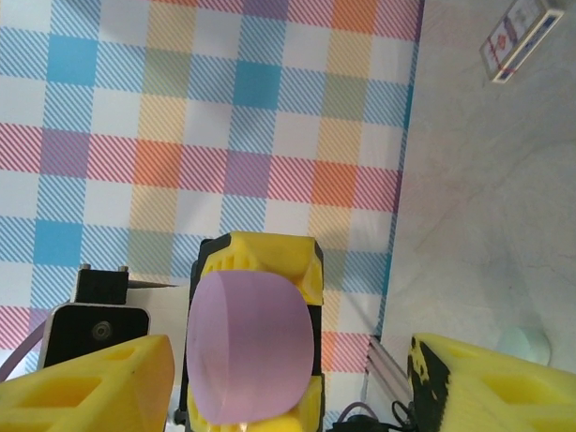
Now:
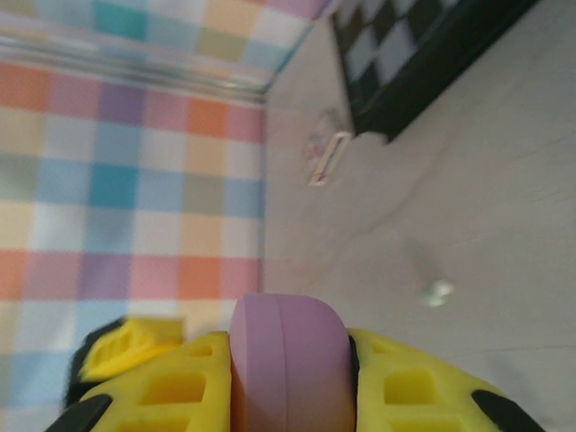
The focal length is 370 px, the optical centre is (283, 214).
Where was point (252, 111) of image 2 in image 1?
[406, 1]
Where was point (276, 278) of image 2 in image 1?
[418, 193]
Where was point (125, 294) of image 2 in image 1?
[257, 193]
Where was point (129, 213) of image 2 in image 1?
[268, 113]
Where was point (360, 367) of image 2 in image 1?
on the gripper
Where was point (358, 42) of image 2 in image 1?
out of view
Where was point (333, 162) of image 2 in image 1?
[529, 53]
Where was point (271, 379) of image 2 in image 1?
moved
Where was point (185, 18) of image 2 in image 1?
out of view
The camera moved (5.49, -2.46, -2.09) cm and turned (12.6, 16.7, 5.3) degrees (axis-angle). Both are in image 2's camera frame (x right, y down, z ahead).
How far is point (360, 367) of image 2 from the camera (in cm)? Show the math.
In image 1: it moves with the camera, so can't triangulate
Estimated depth ≈ 7.2 cm
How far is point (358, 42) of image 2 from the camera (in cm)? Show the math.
In image 1: out of view, so can't triangulate
Estimated depth ≈ 37.6 cm
